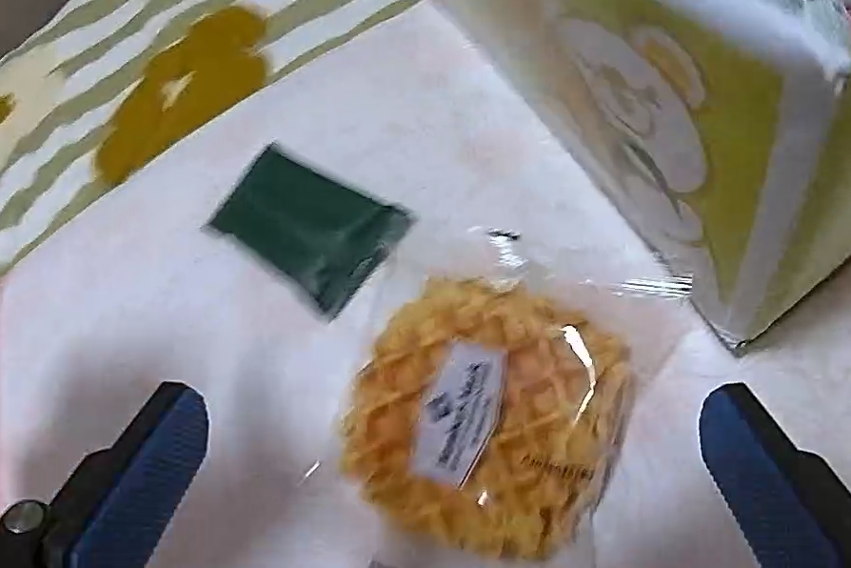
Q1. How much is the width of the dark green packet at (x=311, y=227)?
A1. It measures about 56 millimeters.

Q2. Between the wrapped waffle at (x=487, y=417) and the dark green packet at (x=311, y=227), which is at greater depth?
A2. The farther one is the dark green packet.

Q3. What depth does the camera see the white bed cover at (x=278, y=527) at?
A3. It's about 213 millimeters away.

